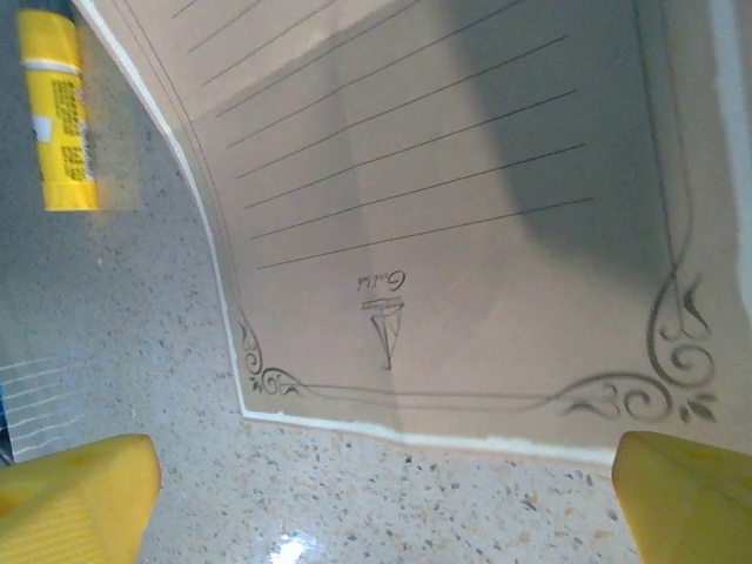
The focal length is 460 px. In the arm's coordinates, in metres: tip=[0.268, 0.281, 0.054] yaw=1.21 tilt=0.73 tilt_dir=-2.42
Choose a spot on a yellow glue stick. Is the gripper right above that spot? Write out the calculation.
Yellow glue stick: pixel (51, 61)
Going straight down, the gripper lands at: (483, 393)
Gap right in the picture ≈ -0.234 m
Gap up in the picture ≈ 0.132 m
Picture right, in the arm's axes = (cos(yaw), sin(yaw)) = (cos(1.21), sin(1.21)) = (0.353, 0.936)
Picture up, in the arm's axes = (-sin(yaw), cos(yaw)) = (-0.936, 0.353)
Move = gap right × picture right + gap up × picture up = -0.234 × (0.353, 0.936) + 0.132 × (-0.936, 0.353) = (-0.206, -0.172) m
Target = tip + move = (0.268, 0.281) + (-0.206, -0.172) = (0.062, 0.109) m
Length of the move = √((-0.206)² + (-0.172)²) = 0.268 m
Lined up (within 0.02 m)? 0.268 ≥ 0.02, so no
